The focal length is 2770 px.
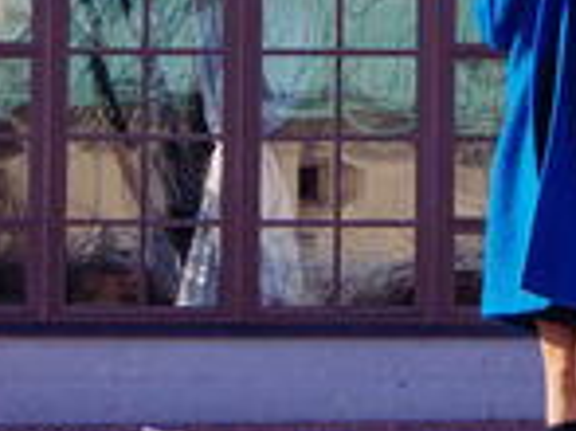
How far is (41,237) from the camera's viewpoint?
15.7 meters

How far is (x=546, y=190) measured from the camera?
4074 mm

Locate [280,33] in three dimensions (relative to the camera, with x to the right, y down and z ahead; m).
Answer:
(-0.04, -1.02, 15.66)

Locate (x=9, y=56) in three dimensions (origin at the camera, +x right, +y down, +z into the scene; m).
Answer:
(-1.54, -0.89, 15.86)

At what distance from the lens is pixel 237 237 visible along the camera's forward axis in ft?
51.1

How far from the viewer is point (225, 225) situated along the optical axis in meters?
15.6

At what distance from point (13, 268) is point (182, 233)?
0.96 m

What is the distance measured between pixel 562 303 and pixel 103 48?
11.9m

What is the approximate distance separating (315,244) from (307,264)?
12cm

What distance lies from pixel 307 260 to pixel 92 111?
1473 mm

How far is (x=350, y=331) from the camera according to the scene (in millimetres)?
15385

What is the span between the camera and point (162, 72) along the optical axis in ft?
51.7

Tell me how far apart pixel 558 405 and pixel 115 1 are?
38.5 ft

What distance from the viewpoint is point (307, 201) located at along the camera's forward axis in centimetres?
1558

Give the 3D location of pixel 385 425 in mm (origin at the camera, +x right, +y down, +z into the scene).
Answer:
(532, 1132, 15064)

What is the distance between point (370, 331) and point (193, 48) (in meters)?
1.89

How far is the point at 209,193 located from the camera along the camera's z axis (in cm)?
1567

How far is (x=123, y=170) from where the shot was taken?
15.8 metres
